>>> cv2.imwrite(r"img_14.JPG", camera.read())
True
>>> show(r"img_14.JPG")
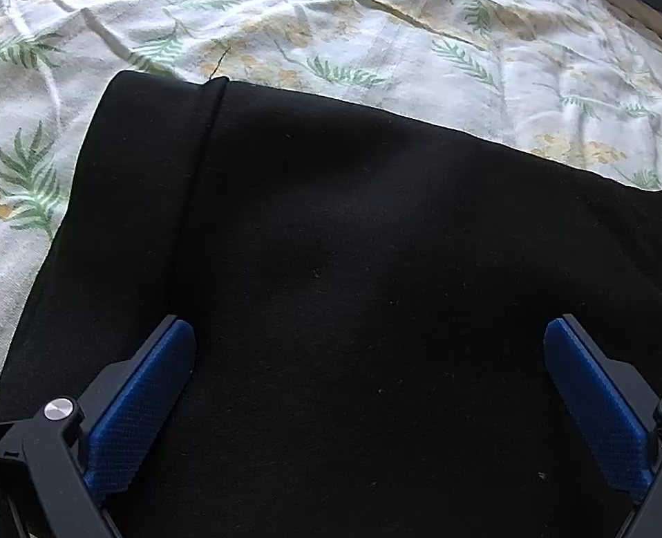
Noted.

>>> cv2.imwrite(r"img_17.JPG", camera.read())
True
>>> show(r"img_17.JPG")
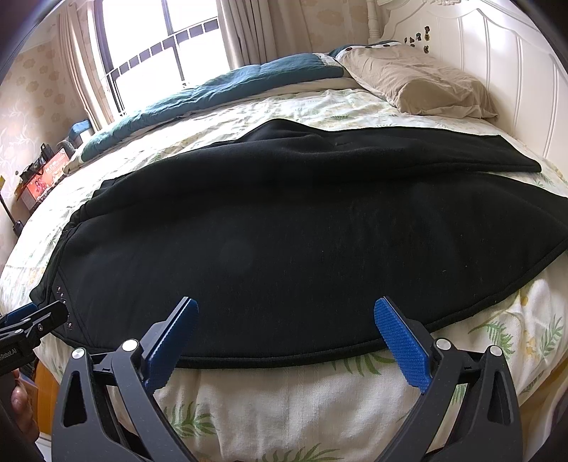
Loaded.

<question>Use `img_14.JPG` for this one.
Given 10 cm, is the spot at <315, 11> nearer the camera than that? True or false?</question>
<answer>false</answer>
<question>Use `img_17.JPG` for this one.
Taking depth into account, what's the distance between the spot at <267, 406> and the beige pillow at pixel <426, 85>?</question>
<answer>61.2 cm</answer>
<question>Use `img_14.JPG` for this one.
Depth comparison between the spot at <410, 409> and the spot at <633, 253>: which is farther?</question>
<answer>The spot at <633, 253> sits farther back.</answer>
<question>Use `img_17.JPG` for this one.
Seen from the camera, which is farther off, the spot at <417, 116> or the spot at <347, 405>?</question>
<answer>The spot at <417, 116> is deeper.</answer>
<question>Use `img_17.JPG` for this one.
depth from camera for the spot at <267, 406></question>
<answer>About 9.4 cm from the camera.</answer>
